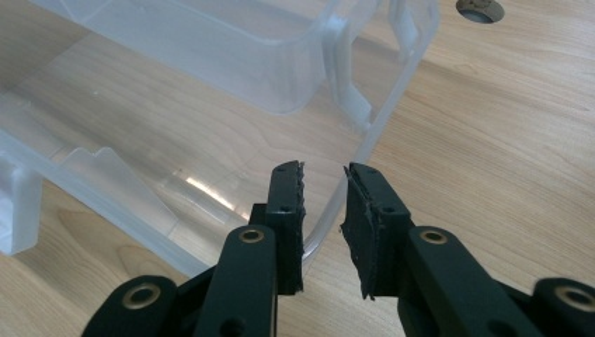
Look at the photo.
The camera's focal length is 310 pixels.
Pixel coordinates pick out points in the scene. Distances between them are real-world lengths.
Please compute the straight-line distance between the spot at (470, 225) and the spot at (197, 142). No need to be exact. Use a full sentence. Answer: As the crow flies, the spot at (470, 225) to the spot at (197, 142) is 0.21 m.
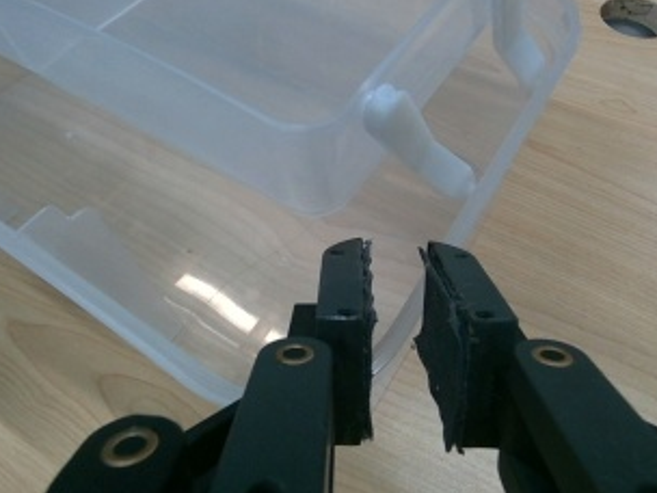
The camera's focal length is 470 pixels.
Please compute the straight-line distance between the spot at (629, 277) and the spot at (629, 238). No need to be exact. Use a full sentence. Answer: As the crow flies, the spot at (629, 277) to the spot at (629, 238) is 0.02 m.
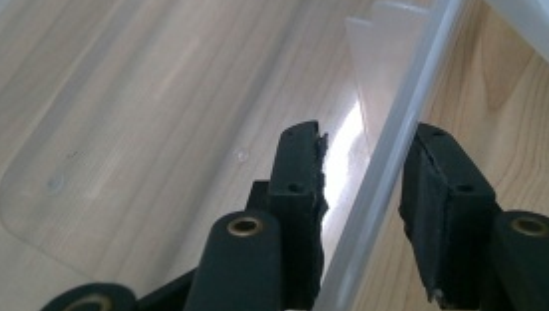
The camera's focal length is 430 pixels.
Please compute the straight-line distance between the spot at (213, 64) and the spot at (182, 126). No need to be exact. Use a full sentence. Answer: As the crow flies, the spot at (213, 64) to the spot at (182, 126) is 0.03 m.
